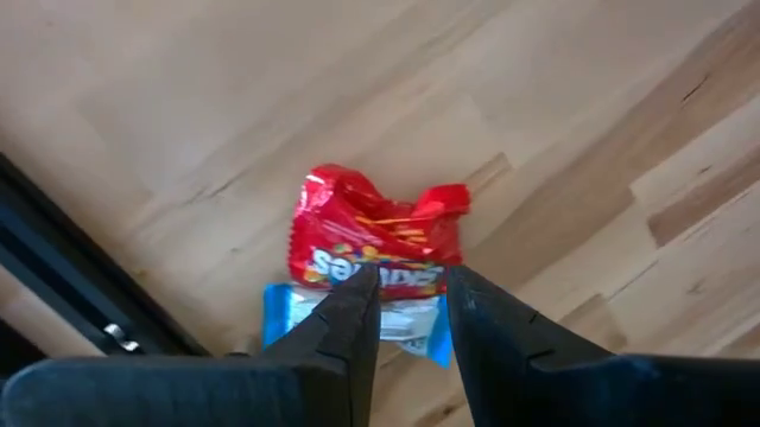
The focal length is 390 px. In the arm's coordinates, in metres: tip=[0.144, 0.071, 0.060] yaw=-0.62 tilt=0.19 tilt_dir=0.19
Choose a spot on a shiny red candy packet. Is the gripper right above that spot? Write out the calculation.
Shiny red candy packet: at (358, 229)
Going straight down, the gripper lands at: (390, 235)
Offset right in the picture ≈ -0.013 m
Offset up in the picture ≈ 0.003 m
Picture right, in the arm's axes = (cos(yaw), sin(yaw)) = (cos(-0.62), sin(-0.62)) = (0.814, -0.581)
Picture up, in the arm's axes = (-sin(yaw), cos(yaw)) = (0.581, 0.814)
Move = offset right * picture right + offset up * picture up = -0.013 * (0.814, -0.581) + 0.003 * (0.581, 0.814) = (-0.009, 0.010) m
New position = tip + move = (0.144, 0.071) + (-0.009, 0.010) = (0.135, 0.081) m
Length of the move = sqrt((-0.009)^2 + 0.010^2) = 0.013 m
Lined up (within 0.02 m)? 0.013 < 0.02, so yes
